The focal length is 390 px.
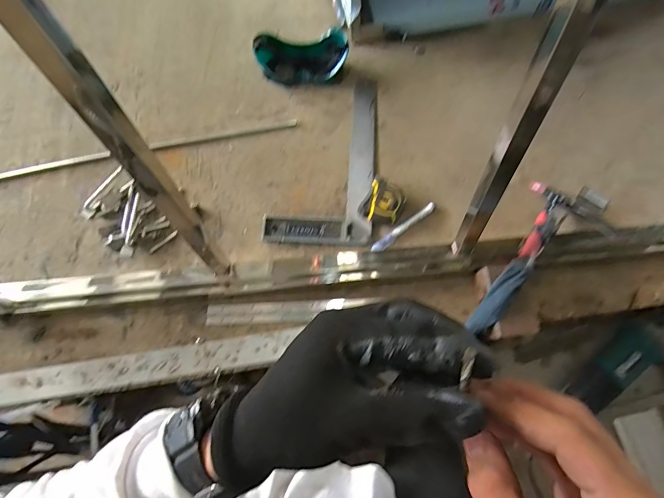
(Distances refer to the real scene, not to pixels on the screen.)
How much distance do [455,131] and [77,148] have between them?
2.325 ft

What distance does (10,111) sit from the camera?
0.77 meters

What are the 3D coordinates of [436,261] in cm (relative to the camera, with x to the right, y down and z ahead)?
(17.0, 2.1, 61.8)

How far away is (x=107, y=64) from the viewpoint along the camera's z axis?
829 millimetres

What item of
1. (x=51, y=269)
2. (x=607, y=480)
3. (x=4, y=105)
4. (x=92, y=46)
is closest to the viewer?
(x=607, y=480)

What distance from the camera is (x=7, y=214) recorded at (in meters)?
0.72

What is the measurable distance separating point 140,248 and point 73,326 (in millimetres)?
162

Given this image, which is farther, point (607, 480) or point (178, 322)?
point (178, 322)

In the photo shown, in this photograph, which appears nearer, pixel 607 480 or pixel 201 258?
pixel 607 480

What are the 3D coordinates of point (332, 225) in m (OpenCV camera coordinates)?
(0.002, -0.041, 0.676)

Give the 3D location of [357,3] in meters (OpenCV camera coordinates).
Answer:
(0.049, -0.454, 0.713)

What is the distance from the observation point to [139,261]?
0.68m

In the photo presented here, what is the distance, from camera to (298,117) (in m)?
0.76

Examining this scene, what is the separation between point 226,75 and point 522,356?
79.2 cm

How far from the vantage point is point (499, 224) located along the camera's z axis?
2.187 feet

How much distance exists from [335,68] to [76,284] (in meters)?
0.60

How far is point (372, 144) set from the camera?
0.72 m

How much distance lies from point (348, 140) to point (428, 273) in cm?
29.8

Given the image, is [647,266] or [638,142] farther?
[638,142]

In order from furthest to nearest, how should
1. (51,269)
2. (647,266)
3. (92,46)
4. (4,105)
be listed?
(92,46) > (4,105) > (51,269) > (647,266)

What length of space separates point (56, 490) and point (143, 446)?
0.224ft

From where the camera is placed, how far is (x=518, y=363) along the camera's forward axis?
2.316 feet

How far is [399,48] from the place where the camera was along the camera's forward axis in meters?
0.80
